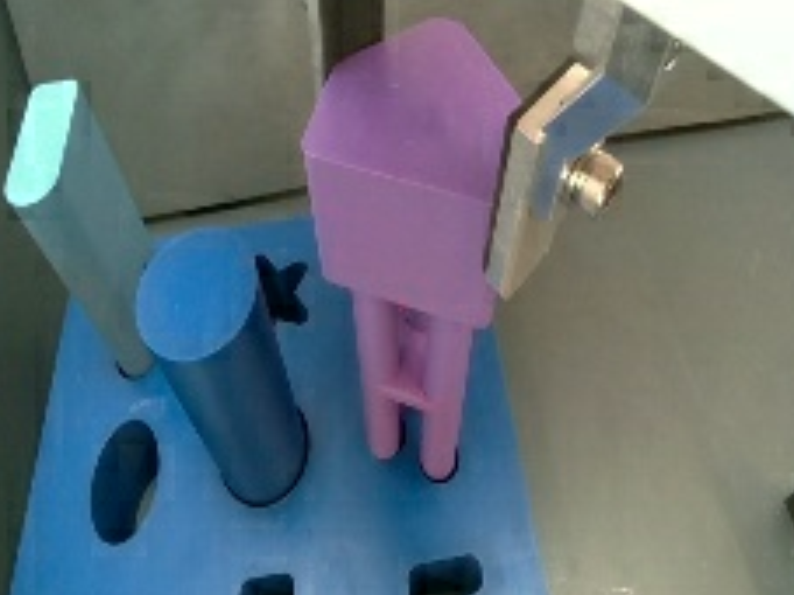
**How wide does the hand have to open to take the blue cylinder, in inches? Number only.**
1.4

